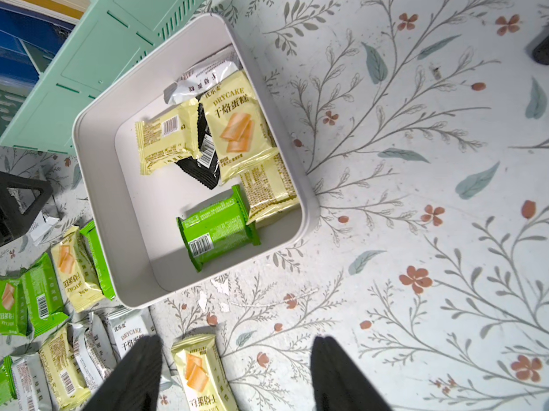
If the camera turned toward the yellow packet located at column 168, row 135 and badly overshot, from which edge of the view would the yellow packet located at column 168, row 135 leave, right or left? -> Right
If the green packet located at column 47, row 315 is struck on the side facing toward the yellow packet located at column 168, row 135, which way does it get knocked from the camera's view, left or right? -> Left
Taking image rows numbered from the top, is the row of the green packet located at column 47, row 315 minus the row of the yellow packet located at column 168, row 135 negative or positive? -> Positive
Would the green packet located at column 47, row 315 sit on the right once the photo is rotated through 180 degrees? -> Yes
